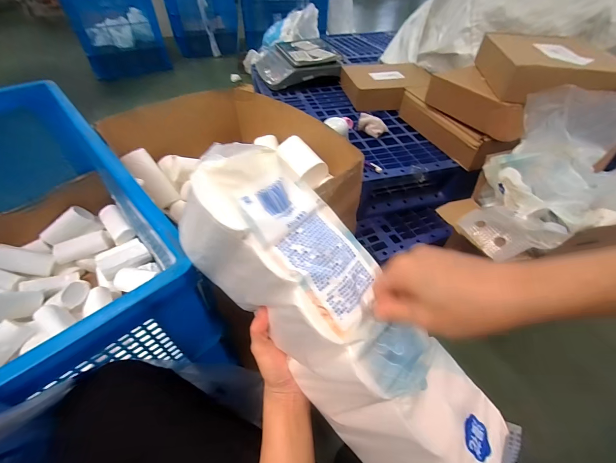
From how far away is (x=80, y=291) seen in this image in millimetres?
709

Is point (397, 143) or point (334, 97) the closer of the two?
point (397, 143)

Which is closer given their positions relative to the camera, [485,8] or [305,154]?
[305,154]

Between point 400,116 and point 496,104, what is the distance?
358 mm

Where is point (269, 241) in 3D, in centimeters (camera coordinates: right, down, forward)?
(-3.2, 0.8, 23.2)

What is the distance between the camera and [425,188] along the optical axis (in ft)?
3.04

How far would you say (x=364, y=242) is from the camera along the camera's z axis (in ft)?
2.64

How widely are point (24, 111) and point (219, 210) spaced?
3.148ft

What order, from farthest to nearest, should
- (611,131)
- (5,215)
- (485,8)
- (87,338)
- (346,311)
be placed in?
(485,8)
(5,215)
(611,131)
(87,338)
(346,311)

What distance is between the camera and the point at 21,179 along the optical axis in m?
0.82

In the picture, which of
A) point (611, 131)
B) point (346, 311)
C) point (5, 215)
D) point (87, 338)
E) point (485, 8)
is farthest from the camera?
point (485, 8)

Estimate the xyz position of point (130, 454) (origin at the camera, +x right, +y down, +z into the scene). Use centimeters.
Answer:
(-17.9, 22.4, 28.4)

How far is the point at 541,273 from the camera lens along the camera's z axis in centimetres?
17.0

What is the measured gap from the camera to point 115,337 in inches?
11.78

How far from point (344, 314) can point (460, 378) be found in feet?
0.48

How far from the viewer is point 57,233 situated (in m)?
0.85

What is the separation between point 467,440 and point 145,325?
35.4 centimetres

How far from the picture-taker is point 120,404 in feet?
0.95

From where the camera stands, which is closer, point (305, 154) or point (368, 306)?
point (368, 306)

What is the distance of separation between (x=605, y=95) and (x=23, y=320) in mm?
1331

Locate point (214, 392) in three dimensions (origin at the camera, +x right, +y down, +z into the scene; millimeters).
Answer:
(-171, 294, 516)

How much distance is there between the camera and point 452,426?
248 mm

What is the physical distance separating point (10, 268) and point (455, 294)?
1.11 m
